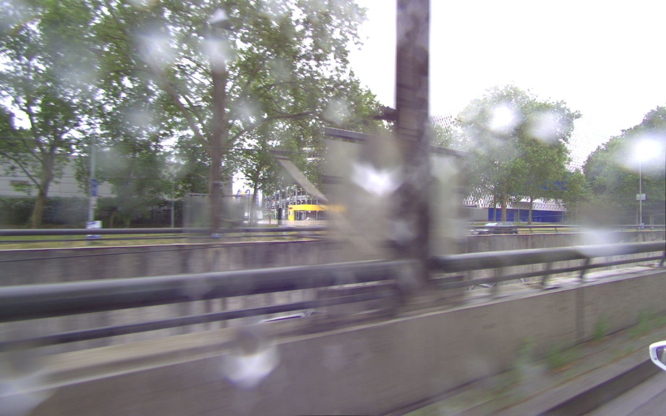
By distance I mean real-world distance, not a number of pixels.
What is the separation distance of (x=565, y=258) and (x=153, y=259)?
65.2 feet

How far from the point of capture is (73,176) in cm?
3941

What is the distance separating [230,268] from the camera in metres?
9.43

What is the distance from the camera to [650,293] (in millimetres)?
4772

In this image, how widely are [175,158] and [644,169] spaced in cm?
6809

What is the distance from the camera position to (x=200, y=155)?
3678cm

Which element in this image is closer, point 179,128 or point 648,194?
point 179,128

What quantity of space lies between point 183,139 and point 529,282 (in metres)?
33.1

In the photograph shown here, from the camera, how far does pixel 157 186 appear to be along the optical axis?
29.1 metres

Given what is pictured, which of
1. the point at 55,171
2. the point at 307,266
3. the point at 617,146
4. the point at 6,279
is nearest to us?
the point at 6,279

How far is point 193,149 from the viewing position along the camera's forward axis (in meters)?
33.0

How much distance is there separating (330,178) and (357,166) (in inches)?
168

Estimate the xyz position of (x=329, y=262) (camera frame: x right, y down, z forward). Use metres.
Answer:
(-0.19, 1.62, 11.10)

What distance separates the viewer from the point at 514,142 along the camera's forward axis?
4606cm

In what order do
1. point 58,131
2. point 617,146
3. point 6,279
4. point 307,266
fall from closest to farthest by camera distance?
1. point 6,279
2. point 307,266
3. point 58,131
4. point 617,146

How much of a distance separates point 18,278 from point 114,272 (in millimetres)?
1724

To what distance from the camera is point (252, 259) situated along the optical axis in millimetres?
9773

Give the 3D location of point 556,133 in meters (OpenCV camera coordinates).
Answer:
(29.19, -9.73, 45.08)

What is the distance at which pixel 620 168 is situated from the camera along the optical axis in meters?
58.7

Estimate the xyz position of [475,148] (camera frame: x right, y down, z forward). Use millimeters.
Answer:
(19656, -8318, 47916)

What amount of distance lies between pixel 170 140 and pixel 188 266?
32.2m

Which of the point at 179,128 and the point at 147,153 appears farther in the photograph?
the point at 179,128
